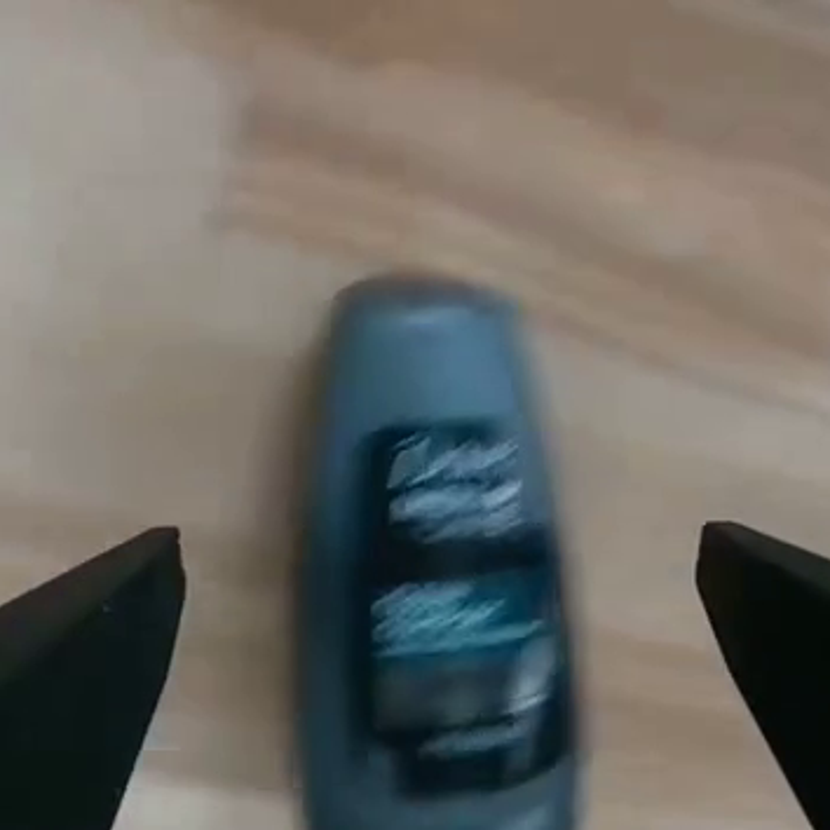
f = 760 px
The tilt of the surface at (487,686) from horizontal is 13°.
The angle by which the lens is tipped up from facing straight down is 17°.
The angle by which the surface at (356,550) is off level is 34°.
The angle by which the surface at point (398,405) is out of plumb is 69°.
